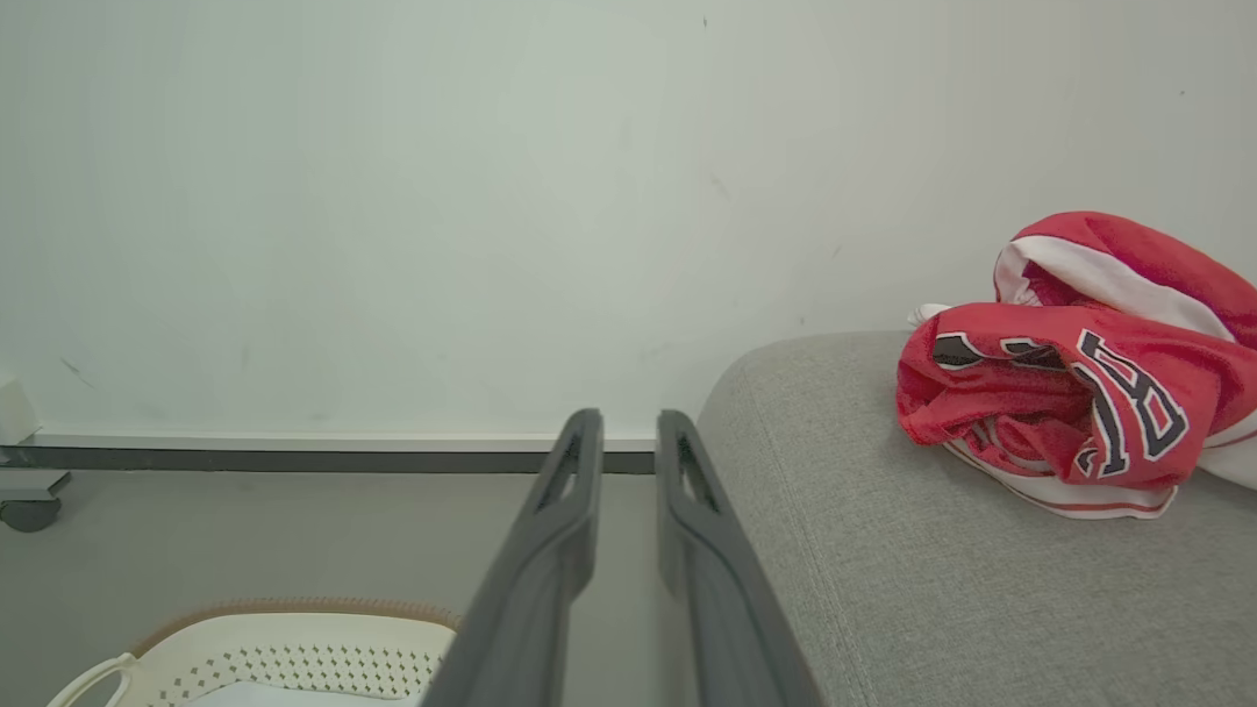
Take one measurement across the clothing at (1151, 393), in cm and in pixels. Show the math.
Physical span ≈ 13.4 cm
Endpoints: (1089, 517), (1218, 263)
Apparent span = √((1218 - 1089)² + (517 - 263)²) = 285 px
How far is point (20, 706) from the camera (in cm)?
53.5
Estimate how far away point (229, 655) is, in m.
0.49
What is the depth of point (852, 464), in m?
0.34
